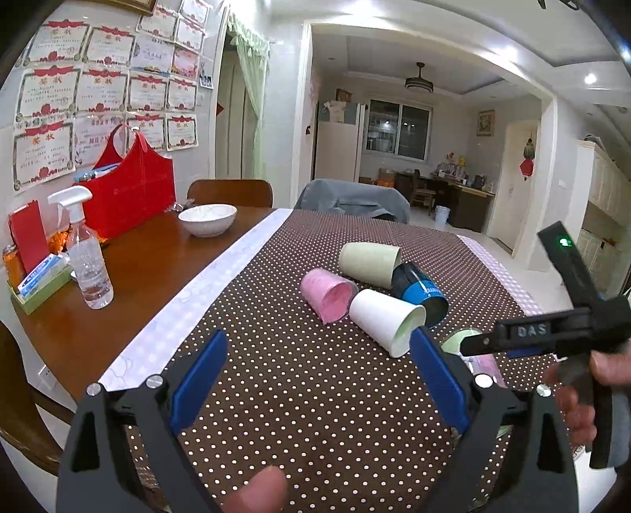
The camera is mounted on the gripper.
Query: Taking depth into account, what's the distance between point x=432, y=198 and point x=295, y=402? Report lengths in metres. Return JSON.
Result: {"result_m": 4.739}
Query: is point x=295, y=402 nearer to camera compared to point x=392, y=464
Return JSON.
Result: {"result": false}
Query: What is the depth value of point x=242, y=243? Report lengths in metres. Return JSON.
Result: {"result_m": 0.563}
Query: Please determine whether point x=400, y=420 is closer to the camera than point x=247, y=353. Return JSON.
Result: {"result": true}
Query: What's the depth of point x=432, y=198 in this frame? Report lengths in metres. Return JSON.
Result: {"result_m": 4.169}
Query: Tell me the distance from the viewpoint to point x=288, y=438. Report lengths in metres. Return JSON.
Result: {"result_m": 0.185}
